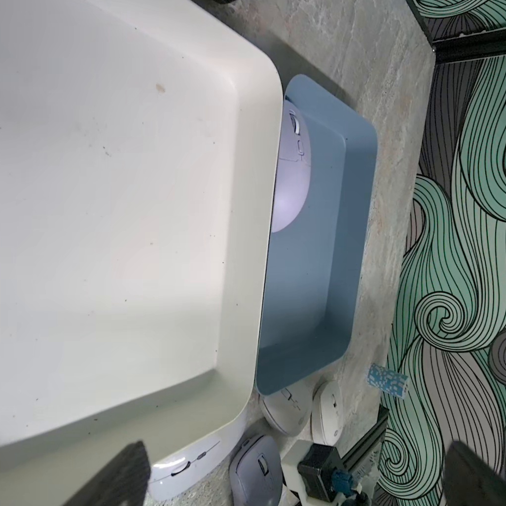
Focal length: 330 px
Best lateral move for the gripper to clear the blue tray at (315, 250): left.
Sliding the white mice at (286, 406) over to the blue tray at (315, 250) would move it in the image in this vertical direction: up.
